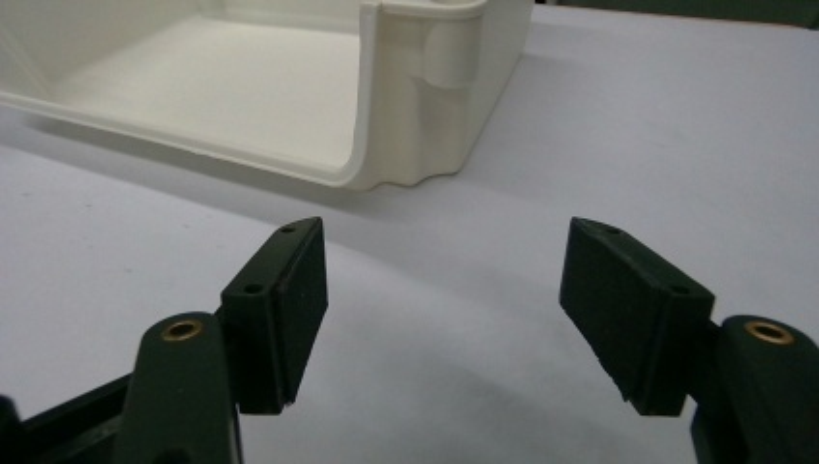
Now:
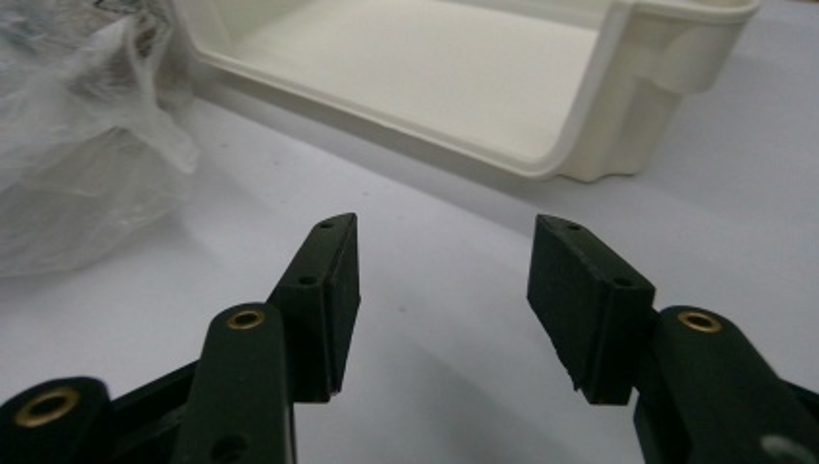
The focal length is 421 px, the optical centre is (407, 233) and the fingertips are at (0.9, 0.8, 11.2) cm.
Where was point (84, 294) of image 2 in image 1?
out of view
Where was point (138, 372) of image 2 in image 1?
out of view
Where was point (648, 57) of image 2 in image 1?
[414, 57]
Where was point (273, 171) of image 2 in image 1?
[83, 214]
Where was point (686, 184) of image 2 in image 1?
[504, 177]
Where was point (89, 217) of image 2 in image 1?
out of view
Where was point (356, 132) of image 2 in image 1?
[181, 164]
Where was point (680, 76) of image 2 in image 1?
[443, 71]
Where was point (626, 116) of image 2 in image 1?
[420, 117]
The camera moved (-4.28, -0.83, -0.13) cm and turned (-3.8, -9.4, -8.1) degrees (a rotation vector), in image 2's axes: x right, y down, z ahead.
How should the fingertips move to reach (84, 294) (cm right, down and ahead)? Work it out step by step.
Same point in image 1: out of view, so can't triangulate
Estimated depth ≈ 16.2 cm
Right of the camera ≈ -12.6 cm
Down from the camera ≈ 2.4 cm
From the fingertips = (right, down, depth) - fingertips = (-12.6, 2.4, 16.2) - (0.9, 0.8, 11.2) = (-13.5, 1.6, 5.0) cm
Between the fingers? no
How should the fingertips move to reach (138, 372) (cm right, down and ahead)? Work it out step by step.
Same point in image 1: out of view, so can't triangulate
Estimated depth ≈ 13.9 cm
Right of the camera = (x - centre x) · depth / focal length = (138 - 407) · 13.9 / 421 = -8.9 cm
Down from the camera = (y - centre y) · depth / focal length = (372 - 233) · 13.9 / 421 = 4.6 cm
From the fingertips = (right, down, depth) - fingertips = (-8.9, 4.6, 13.9) - (0.9, 0.8, 11.2) = (-9.8, 3.8, 2.7) cm
Between the fingers? no
